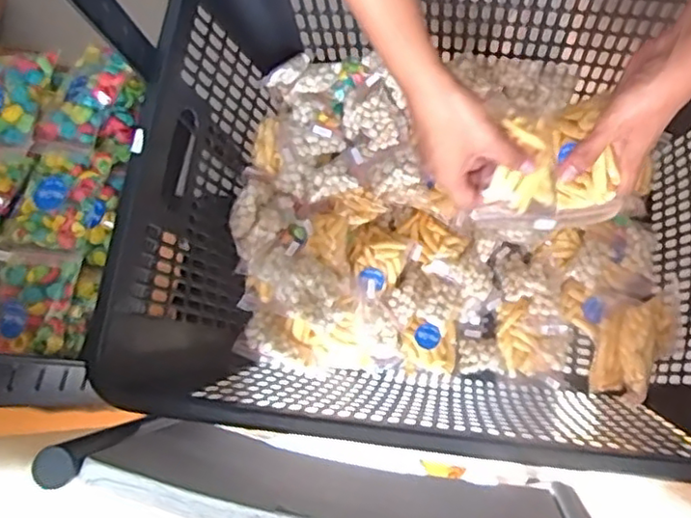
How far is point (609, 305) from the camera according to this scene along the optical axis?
68.9 centimetres

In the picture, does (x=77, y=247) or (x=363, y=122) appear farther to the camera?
(x=363, y=122)

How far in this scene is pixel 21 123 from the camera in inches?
21.87

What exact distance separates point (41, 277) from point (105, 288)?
0.176ft

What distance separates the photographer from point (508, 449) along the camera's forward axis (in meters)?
0.47

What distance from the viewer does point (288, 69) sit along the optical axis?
2.187 ft

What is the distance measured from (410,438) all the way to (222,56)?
1.274 feet

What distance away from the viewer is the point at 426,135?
480mm

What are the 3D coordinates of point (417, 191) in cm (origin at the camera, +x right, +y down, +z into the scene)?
(7.8, -7.3, 68.3)

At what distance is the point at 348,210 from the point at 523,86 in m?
0.24

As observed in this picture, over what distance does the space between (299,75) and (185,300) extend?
263 millimetres

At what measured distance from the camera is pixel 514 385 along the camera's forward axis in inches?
27.96

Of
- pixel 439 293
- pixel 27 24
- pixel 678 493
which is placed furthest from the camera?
pixel 27 24

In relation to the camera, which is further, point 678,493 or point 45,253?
point 45,253

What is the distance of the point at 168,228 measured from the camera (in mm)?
594

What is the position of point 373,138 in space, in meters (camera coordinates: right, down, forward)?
(0.031, -0.128, 0.669)

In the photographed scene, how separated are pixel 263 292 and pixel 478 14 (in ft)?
1.19

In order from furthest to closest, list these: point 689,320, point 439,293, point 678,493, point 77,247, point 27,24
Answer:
point 27,24, point 439,293, point 689,320, point 77,247, point 678,493

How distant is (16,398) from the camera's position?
467 millimetres

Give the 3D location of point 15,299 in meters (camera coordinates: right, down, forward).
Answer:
(-0.251, 0.030, 0.526)

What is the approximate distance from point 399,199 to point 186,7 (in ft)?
0.91

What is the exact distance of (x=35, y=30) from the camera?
133.0 cm

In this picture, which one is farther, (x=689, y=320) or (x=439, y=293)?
(x=439, y=293)
